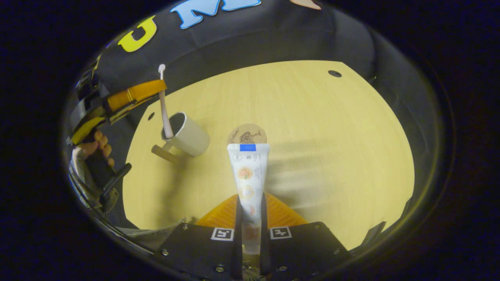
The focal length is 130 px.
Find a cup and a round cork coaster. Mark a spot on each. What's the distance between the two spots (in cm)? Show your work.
Cup: pixel (190, 139), depth ≈ 23.5 cm
Round cork coaster: pixel (249, 134), depth ≈ 27.4 cm
Offset across the image ≈ 12.1 cm
Depth offset = 27.4 − 23.5 = 3.9 cm
Straight-line distance = √(offset across the image² + depth offset²) = √(12.1² + 3.9²) = 12.7 cm
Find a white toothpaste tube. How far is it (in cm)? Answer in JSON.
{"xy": [247, 154], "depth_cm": 11.0}
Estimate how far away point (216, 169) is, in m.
0.259
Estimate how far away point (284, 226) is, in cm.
7.0
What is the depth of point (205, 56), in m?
0.378
